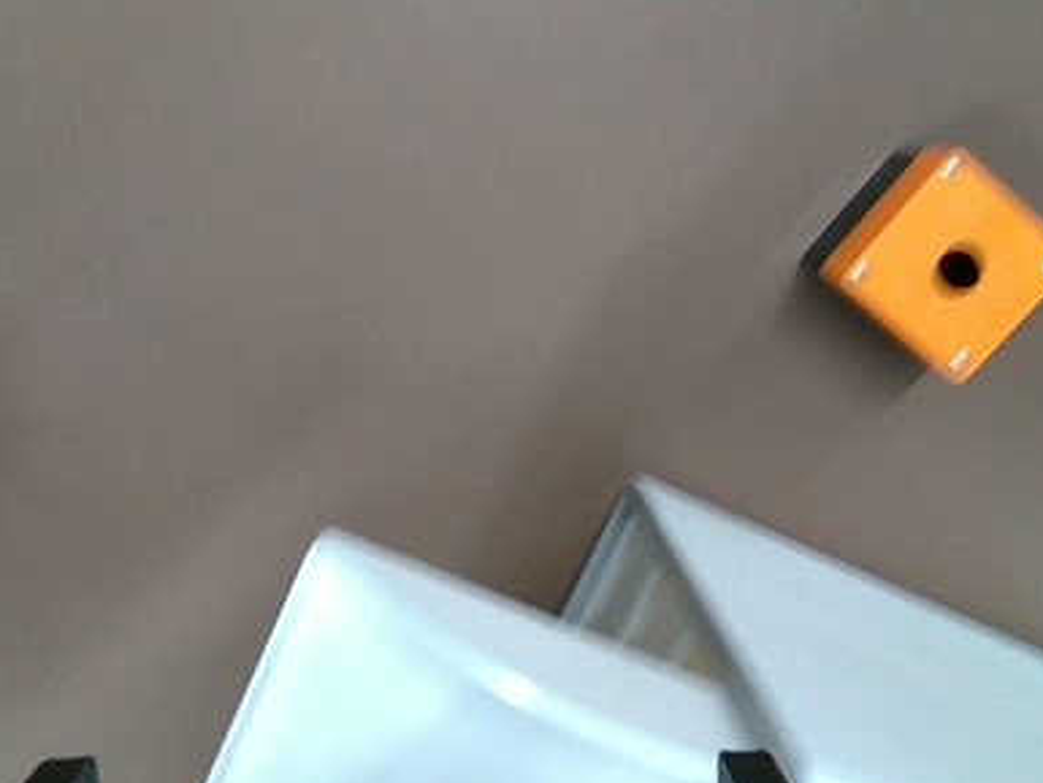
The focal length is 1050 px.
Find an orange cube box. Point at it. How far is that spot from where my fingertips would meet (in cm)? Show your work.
Where the fingertips would meet: pixel (408, 770), depth ≈ 16.4 cm
Orange cube box: pixel (938, 250), depth ≈ 45.8 cm
Forward = object depth - fingertip depth = 45.8 - 16.4 = 29.4 cm
Right of the fingertips ≈ 21.3 cm
Down from the fingertips ≈ -12.0 cm
Straight-line distance = sqrt(forward^2 + right^2 + down^2) = sqrt(29.4^2 + 21.3^2 + (-12.0)^2) = 38.2 cm
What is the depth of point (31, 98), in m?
0.499
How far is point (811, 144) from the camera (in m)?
0.507
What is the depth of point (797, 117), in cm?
50.4
